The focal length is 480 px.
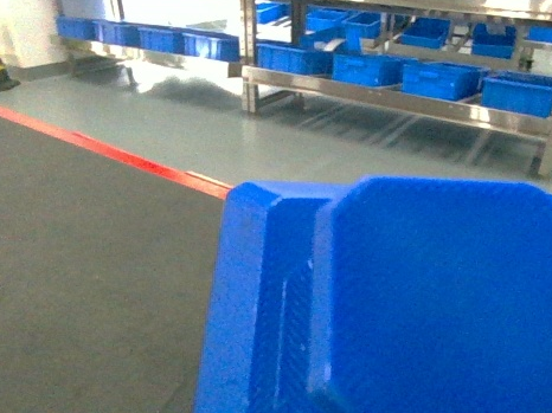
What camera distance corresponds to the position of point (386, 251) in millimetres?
63

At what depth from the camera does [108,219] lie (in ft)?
1.89

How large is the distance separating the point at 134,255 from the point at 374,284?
0.47m

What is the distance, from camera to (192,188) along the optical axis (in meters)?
0.65

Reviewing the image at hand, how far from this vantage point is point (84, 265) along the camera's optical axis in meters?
0.49

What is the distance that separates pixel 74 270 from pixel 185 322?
14.3 cm

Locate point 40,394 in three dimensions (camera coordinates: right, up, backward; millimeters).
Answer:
(-165, -133, -348)

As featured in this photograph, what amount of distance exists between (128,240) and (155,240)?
0.095 ft

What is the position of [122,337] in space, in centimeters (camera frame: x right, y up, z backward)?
(-12.4, -10.7, -39.8)

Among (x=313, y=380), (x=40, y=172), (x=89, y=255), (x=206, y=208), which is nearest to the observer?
(x=313, y=380)

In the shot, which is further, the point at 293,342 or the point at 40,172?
the point at 40,172

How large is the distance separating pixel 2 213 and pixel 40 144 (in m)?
0.23

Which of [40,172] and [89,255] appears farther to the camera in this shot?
[40,172]

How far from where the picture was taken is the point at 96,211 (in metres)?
0.59

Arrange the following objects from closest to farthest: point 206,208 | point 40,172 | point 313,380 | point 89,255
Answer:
1. point 313,380
2. point 89,255
3. point 206,208
4. point 40,172

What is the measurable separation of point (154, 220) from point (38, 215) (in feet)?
0.45

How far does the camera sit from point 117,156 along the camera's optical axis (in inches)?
29.66

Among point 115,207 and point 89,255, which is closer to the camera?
point 89,255

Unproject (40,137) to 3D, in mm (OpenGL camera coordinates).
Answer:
(-378, 111, -819)

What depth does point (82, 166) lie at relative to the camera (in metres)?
0.71

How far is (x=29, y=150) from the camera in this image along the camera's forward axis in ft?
2.53

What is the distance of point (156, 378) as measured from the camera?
35.9 centimetres

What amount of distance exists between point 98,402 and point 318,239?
33.1 centimetres
